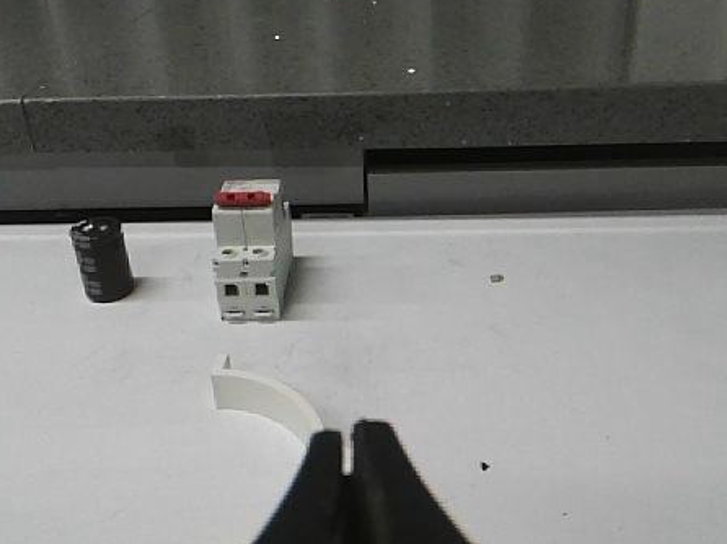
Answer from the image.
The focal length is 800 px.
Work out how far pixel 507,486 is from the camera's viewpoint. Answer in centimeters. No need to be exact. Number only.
35

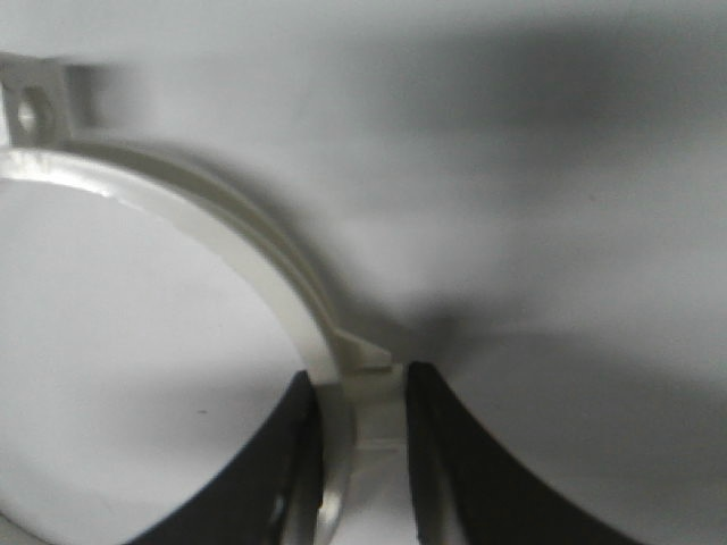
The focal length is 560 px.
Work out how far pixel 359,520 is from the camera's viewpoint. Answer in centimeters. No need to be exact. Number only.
14

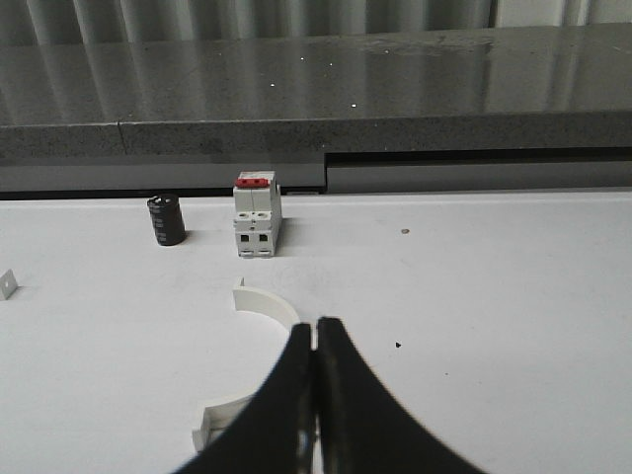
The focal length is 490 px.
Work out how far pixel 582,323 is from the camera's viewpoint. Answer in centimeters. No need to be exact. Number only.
37

